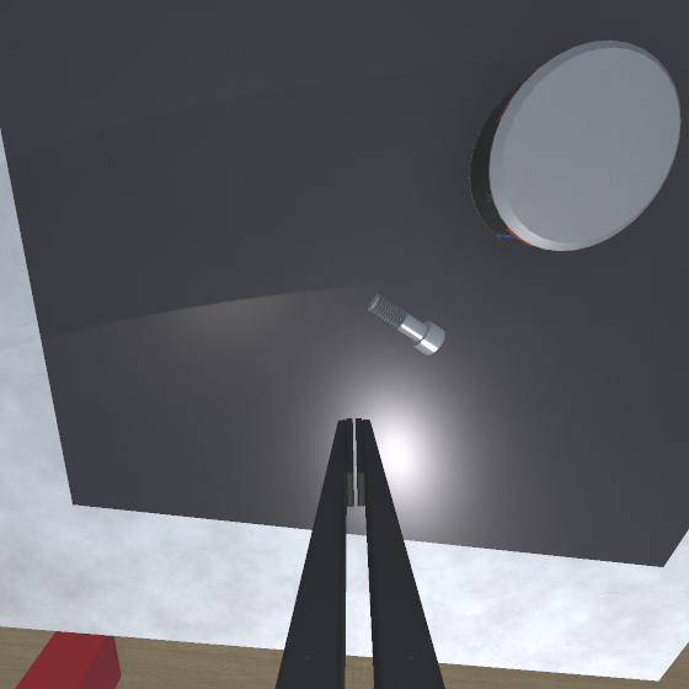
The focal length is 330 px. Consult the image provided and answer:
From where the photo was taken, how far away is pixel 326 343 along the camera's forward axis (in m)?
0.219

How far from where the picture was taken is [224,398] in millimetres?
233

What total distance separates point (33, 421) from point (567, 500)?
411 millimetres

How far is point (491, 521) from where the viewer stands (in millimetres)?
271

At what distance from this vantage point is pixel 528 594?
0.303m

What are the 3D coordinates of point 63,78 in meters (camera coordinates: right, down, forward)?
(-0.144, -0.136, 0.170)

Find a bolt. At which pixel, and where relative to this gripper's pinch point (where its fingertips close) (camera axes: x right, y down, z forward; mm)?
(402, 321), offset (31, -46, 76)

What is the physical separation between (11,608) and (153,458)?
0.244 metres

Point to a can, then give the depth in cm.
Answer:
[577, 148], 14.8 cm

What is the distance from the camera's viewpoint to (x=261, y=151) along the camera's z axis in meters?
0.181

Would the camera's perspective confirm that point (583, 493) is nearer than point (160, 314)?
No

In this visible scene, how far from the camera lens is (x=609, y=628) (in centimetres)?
31.9

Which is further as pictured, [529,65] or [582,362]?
[582,362]

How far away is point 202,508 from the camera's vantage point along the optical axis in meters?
0.269

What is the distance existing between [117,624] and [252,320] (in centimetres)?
34.6

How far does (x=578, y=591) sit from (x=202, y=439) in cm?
35.8

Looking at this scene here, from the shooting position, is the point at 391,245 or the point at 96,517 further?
the point at 96,517

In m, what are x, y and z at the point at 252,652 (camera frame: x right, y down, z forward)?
(-0.517, 1.737, 1.867)

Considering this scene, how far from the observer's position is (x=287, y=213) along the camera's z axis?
0.191 meters
